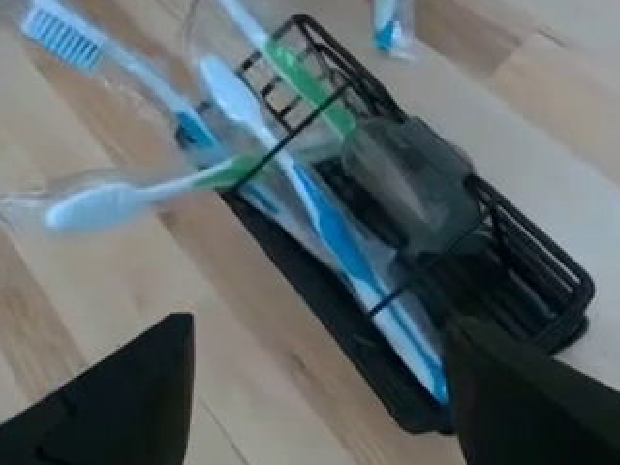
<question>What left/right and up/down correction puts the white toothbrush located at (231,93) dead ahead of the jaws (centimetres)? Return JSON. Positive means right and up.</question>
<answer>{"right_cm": -2, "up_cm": 2}</answer>
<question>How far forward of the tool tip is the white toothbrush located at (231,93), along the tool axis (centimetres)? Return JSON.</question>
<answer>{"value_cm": 15}</answer>
